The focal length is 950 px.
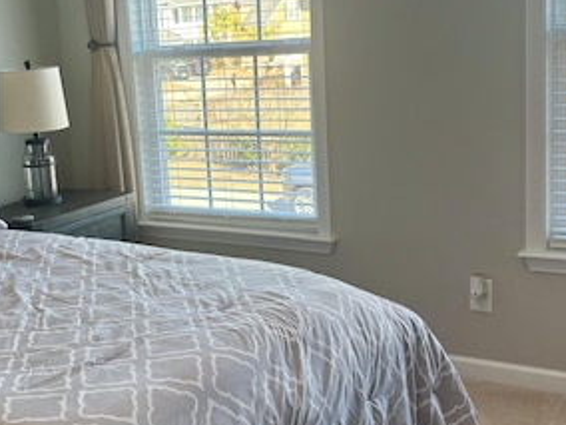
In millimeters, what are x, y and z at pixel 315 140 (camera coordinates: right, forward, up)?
(125, 3811, 285)

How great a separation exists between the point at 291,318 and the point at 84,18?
2.42m

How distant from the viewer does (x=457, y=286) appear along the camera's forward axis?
3.66 meters

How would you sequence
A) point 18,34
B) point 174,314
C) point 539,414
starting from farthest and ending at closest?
1. point 18,34
2. point 539,414
3. point 174,314

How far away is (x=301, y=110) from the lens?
3867mm

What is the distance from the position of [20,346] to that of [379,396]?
884mm

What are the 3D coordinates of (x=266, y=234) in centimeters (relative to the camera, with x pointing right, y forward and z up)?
(-7, 402, -9)

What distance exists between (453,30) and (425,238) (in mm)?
772

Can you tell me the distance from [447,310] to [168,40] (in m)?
1.64

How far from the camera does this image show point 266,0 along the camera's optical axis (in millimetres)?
3846

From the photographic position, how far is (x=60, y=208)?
379 centimetres

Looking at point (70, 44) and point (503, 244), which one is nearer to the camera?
point (503, 244)

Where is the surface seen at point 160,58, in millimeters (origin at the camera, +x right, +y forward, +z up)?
(-542, 4162, 680)

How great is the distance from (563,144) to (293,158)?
104cm

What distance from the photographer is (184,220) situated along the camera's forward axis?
13.9ft

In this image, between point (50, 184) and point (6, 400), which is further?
point (50, 184)

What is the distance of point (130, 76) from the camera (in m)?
4.18

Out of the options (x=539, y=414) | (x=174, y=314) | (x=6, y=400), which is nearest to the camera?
(x=6, y=400)

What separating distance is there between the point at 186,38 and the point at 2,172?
990mm

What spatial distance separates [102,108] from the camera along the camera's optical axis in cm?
413

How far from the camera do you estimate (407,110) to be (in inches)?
142

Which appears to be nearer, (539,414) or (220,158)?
(539,414)

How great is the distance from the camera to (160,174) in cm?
429
